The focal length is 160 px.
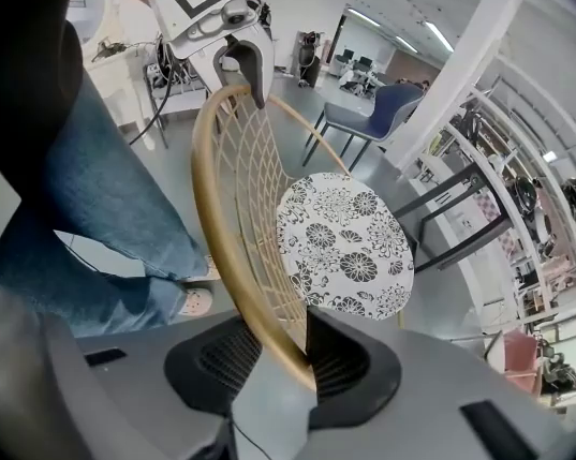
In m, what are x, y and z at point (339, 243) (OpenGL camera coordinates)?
(0.129, -0.036, -0.395)

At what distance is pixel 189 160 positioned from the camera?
0.975 meters

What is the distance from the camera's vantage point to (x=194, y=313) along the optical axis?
63.2 centimetres

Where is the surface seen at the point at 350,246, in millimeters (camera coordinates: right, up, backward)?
(158, -42, -395)

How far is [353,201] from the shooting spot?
0.442 meters

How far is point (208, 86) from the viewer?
0.694 meters

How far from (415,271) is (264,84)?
1.120 m

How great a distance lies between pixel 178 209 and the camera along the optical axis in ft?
2.734

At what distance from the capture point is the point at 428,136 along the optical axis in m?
1.048

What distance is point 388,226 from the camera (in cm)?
42.8

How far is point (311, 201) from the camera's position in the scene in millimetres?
417

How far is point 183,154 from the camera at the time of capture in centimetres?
98.3

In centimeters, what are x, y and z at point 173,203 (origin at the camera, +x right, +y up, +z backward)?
(-68.8, 15.5, -84.0)

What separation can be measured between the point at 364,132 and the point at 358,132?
4.1 centimetres

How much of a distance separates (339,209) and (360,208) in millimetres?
69
